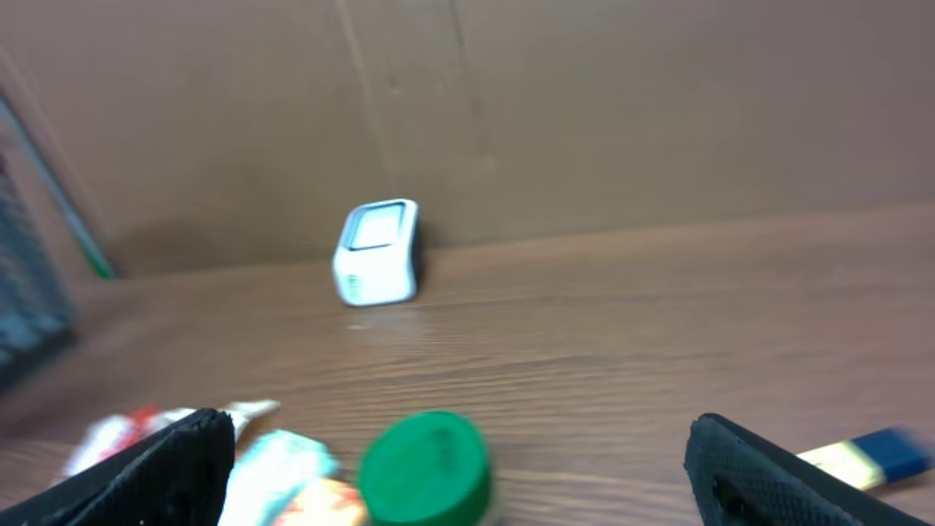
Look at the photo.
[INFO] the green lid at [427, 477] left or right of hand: Left.
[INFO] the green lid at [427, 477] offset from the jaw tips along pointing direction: 3.4 inches.
